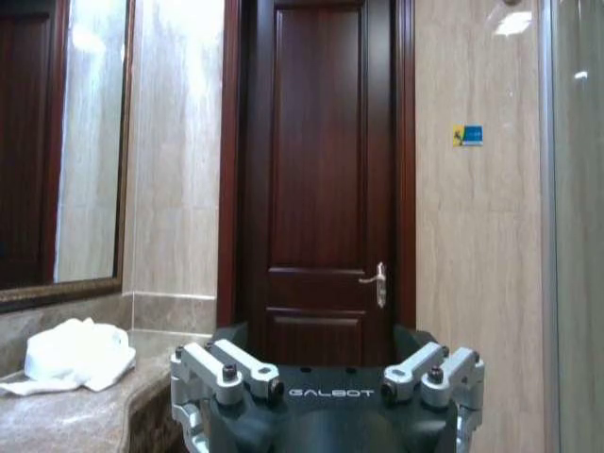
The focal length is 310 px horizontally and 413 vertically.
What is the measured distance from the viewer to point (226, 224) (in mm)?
1321

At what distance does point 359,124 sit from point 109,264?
1.220 meters

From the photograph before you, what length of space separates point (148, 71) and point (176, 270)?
70.4 centimetres

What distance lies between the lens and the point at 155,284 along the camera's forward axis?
4.415ft

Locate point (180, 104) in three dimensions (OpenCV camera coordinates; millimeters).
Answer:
(-566, -424, 1397)

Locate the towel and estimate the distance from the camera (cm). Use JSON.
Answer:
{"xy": [75, 355], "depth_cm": 81.1}

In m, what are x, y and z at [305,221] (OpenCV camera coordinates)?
(0.000, -0.025, 1.425)

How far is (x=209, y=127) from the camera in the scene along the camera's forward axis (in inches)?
54.49

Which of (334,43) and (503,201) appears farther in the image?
(334,43)

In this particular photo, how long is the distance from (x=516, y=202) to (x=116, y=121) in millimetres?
1764

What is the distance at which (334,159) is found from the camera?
1431mm

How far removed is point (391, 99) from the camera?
4.637ft

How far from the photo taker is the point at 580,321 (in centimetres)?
116.6

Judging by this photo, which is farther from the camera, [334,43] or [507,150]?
[334,43]

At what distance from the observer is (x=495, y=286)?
1256 mm

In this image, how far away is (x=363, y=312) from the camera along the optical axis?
1384mm

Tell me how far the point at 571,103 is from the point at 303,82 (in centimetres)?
112.4
